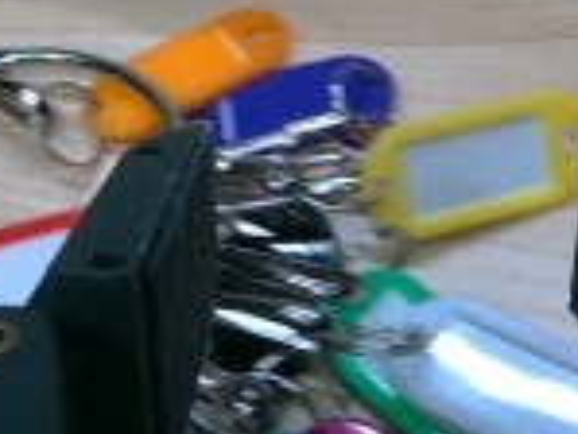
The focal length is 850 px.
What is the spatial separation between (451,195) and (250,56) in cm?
5.6

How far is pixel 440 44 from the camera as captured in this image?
0.182 metres

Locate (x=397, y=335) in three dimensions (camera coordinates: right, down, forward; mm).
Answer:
(18, 20, 143)

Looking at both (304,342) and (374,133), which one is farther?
(374,133)

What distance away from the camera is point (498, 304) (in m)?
0.152

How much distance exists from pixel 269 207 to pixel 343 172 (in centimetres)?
1.5

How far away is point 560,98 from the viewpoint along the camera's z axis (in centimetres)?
15.4

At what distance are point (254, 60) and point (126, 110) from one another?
0.095 feet

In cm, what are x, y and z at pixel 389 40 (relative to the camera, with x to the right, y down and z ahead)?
(2.2, -3.9, 18.5)

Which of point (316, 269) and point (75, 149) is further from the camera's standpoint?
point (75, 149)

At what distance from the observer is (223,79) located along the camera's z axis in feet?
0.584

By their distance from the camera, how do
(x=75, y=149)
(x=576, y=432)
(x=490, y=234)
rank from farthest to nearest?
(x=75, y=149)
(x=490, y=234)
(x=576, y=432)

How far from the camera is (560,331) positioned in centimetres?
14.8

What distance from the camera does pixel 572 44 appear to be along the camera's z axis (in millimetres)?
178

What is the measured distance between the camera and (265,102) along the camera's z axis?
0.562 feet

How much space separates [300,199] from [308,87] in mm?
28

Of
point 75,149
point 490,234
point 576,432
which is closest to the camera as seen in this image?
point 576,432

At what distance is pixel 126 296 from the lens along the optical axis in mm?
75

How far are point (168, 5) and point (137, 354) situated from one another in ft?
0.451

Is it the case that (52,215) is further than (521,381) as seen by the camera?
Yes

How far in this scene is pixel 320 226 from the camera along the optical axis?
0.504 ft

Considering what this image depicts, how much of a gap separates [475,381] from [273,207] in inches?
1.84

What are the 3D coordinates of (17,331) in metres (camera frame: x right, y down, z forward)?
(-0.022, 0.009, 0.072)
